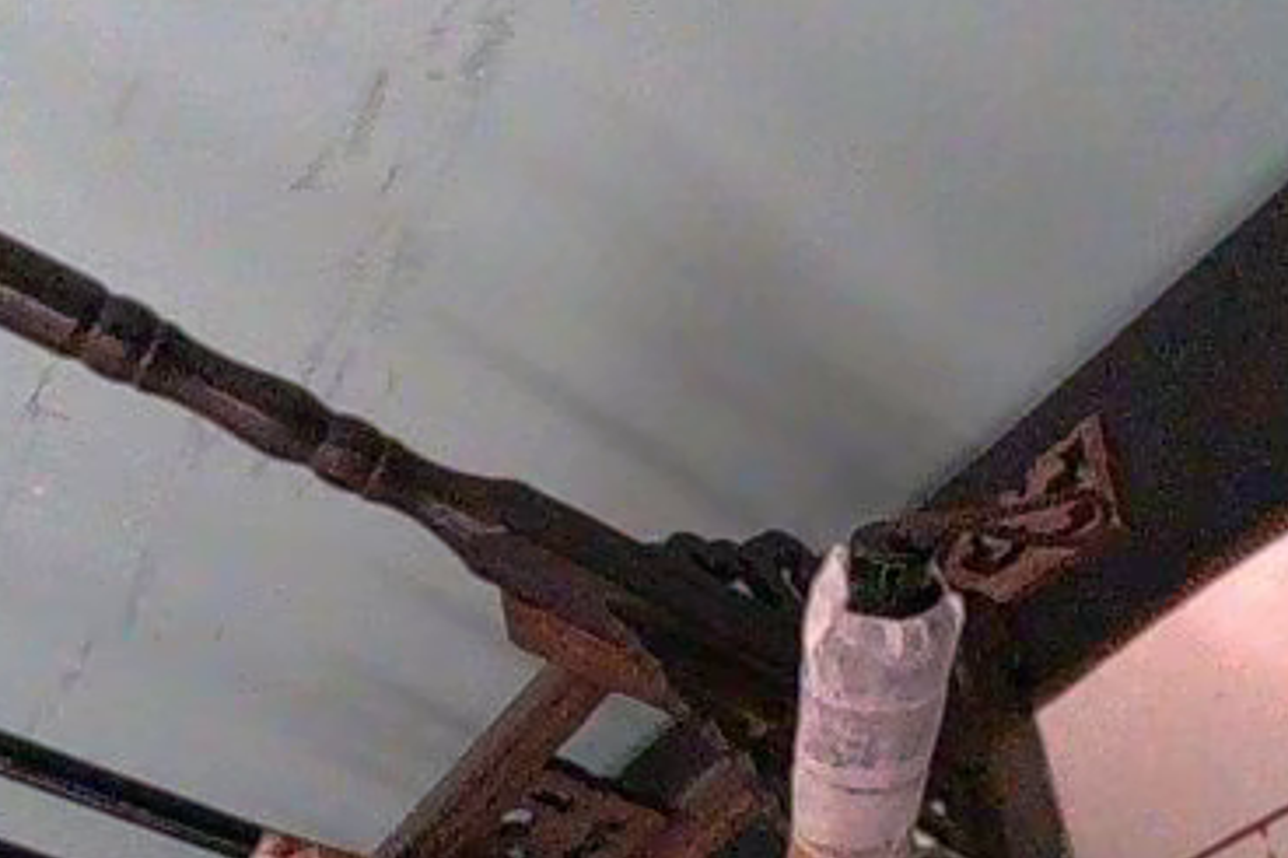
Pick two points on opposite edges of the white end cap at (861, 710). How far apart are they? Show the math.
True size ≈ 1.5 cm
Edge pixels: (798, 696), (938, 727)
Apparent size = √((938 - 798)² + (727 - 696)²) = 143 px
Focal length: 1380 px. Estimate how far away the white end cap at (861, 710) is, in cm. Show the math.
Distance = focal length · true size / apparent size = 1380 · 1.5 / 143 = 14.5 cm
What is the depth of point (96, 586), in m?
0.435
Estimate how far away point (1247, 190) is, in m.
0.321
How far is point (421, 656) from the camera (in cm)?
45.7
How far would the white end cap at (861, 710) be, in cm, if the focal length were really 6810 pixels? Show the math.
Distance = focal length · true size / apparent size = 6810 · 1.5 / 143 = 71.4 cm
